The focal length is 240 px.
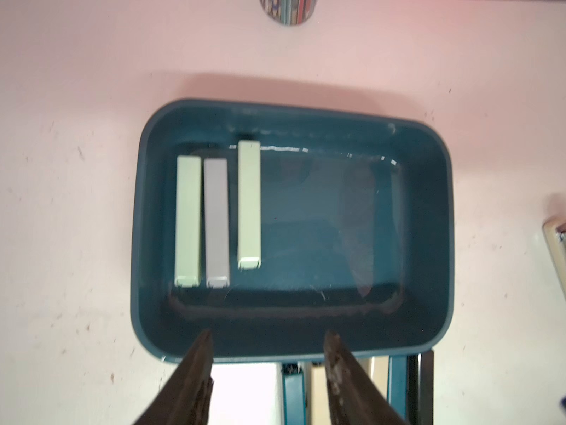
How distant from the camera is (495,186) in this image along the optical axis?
0.391 meters

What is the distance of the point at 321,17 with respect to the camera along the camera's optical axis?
0.341 m

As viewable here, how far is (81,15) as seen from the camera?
0.902 feet

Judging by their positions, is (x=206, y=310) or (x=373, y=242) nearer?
(x=206, y=310)

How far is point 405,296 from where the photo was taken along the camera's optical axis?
348mm

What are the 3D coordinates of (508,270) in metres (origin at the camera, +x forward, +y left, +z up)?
(0.391, -0.342, -0.082)

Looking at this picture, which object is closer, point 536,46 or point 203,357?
point 203,357

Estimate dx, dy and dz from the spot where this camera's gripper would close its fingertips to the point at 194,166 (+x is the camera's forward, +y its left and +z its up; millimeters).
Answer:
(164, 93, 98)

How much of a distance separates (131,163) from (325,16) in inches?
12.90

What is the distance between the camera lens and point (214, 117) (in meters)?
0.253

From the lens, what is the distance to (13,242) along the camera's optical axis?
0.250 metres

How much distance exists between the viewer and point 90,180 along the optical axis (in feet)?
0.882

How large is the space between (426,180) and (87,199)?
433 mm

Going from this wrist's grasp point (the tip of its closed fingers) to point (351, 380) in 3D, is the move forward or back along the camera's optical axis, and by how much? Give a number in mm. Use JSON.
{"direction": "back", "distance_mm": 25}

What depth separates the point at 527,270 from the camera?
398mm

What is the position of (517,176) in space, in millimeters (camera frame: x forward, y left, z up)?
(401, -366, 53)

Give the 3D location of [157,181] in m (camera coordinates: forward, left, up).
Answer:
(0.246, 0.136, 0.032)

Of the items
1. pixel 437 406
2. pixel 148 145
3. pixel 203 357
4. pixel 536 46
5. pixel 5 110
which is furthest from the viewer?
pixel 536 46

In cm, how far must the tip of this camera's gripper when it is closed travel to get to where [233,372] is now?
25.2

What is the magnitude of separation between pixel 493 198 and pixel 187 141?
17.91 inches

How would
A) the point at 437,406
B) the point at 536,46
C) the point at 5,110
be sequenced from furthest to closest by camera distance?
the point at 536,46 > the point at 437,406 > the point at 5,110

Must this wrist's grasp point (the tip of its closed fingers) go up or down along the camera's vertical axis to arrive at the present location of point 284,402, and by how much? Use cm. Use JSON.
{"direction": "down", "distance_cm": 16.1}

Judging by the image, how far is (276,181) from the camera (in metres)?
0.314

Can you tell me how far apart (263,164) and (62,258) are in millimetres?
261

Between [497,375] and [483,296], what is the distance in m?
0.111

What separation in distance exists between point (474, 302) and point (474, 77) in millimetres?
324

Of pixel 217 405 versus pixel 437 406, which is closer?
pixel 217 405
